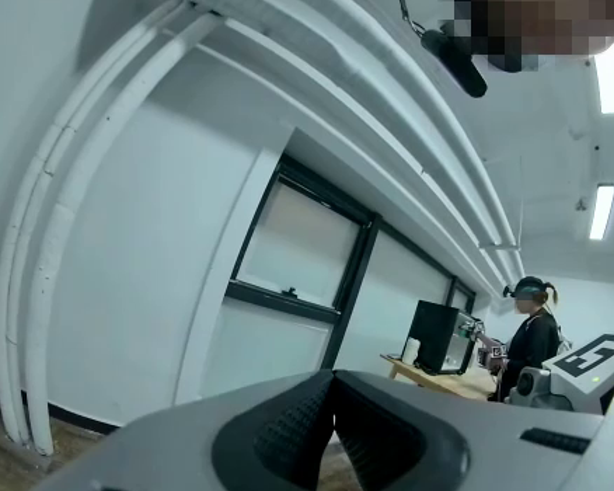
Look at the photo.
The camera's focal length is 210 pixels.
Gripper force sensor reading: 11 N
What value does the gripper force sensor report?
The gripper force sensor reports 11 N.
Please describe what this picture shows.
The picture shows a tilted, wide-angle view of a white room with pipes along the wall and ceiling, dark-framed windows, and a person in dark clothing standing by a wooden table that holds a black box-like object, with dark gripper jaws in the foreground.
I want to know how far the surface at (414, 298) is from the camera. (Unit: metres) Digits only.
1.95
Which lies at the greater depth: the surface at (505, 132) or the surface at (499, 230)?
surface at (505, 132)
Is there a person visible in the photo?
Yes, a person is visible on the right side.
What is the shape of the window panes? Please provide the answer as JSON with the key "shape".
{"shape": "rectangular"}
Is it the surface at (224, 204) or the surface at (436, 264) that's closer to the camera?
surface at (224, 204)
Which of the surface at (366, 344) and the desk at (454, 386) is the camera farther from?
surface at (366, 344)
